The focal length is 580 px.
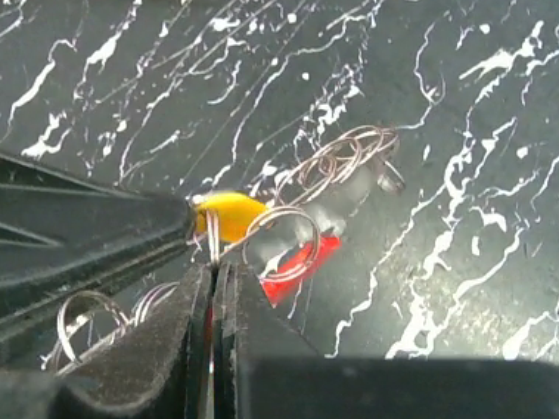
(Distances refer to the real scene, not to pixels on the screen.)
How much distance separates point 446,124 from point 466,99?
2.2 cm

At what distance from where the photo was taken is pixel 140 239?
15.2 cm

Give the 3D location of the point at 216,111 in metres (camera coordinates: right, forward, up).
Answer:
(-0.048, 0.432, 0.073)

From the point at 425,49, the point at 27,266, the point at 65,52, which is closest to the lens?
the point at 27,266

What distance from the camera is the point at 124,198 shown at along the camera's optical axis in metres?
0.162

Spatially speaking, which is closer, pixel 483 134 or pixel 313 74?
pixel 483 134

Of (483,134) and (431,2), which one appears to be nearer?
(483,134)

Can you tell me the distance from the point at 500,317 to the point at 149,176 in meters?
0.260

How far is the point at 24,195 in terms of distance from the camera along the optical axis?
0.163 m

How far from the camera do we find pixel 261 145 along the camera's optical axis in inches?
16.48

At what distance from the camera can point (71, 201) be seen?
0.528ft

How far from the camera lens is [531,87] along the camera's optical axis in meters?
0.387

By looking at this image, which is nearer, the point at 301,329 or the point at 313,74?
the point at 301,329

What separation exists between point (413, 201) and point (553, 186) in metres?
0.086

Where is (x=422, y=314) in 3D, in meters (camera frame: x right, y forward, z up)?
(0.090, 0.373, -0.067)

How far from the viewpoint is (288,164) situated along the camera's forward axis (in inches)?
16.19

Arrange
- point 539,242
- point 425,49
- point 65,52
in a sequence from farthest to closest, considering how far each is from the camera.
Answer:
point 65,52
point 425,49
point 539,242

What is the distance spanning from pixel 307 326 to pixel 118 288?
0.243m

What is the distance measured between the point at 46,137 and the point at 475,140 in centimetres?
32.5

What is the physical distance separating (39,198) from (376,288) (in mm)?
262

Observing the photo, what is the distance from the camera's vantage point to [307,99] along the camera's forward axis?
418 millimetres

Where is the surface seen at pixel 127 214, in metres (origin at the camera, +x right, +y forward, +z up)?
(-0.042, 0.157, -0.001)

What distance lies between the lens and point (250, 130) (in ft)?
1.387
